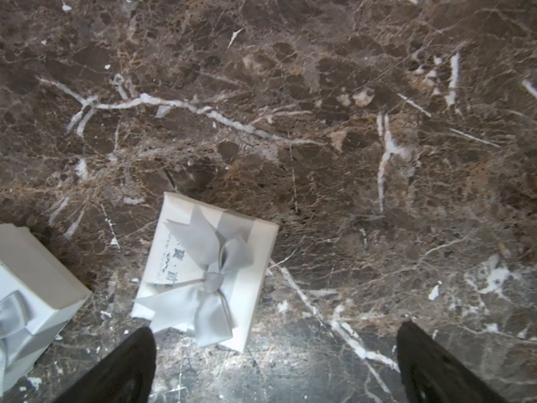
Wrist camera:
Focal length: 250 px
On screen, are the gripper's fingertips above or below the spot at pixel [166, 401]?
The gripper's fingertips appear above the spot at pixel [166, 401] in the photo.
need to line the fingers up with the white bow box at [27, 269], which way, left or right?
It's left for the white bow box at [27, 269].
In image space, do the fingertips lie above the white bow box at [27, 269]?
No.
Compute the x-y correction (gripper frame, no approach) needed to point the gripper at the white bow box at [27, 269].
The gripper should go 0.162 m to the left and 0.023 m down.
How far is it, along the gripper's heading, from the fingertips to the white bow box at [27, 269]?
The white bow box at [27, 269]: 0.059 m.
